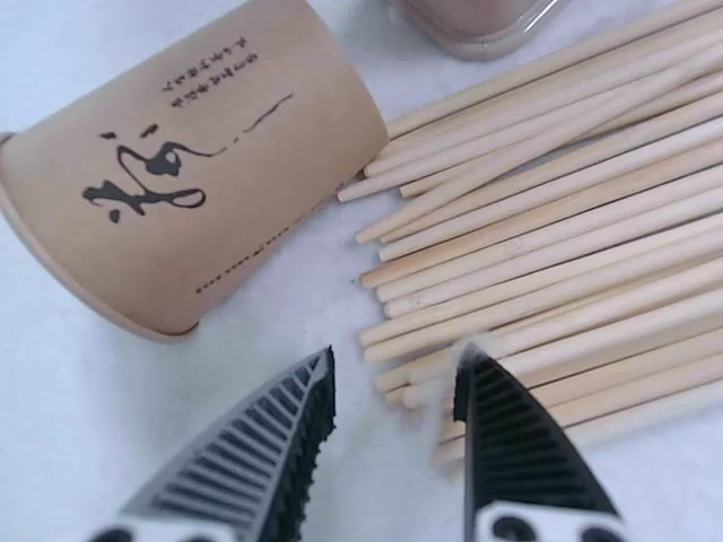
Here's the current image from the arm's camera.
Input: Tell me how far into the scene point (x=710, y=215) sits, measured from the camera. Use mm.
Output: 119
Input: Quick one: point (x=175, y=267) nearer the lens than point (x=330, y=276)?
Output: Yes.
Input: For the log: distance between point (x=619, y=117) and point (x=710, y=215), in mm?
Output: 31
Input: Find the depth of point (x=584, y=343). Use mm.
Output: 121
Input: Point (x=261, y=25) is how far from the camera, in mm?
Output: 112
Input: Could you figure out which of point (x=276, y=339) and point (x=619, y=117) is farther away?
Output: point (x=276, y=339)
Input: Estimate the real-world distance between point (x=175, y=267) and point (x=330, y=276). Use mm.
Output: 48
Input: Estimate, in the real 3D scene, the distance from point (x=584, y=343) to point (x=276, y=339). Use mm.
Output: 83
